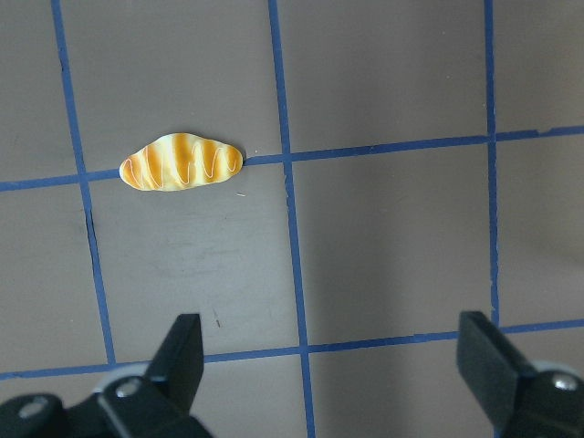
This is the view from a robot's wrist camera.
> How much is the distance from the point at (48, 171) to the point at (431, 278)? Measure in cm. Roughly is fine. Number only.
47
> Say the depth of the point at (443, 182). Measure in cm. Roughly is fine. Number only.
50
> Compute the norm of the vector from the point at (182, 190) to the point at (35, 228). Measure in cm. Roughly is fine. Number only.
18
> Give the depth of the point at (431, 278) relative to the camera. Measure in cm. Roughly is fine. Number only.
52
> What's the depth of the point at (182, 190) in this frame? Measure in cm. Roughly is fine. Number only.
50
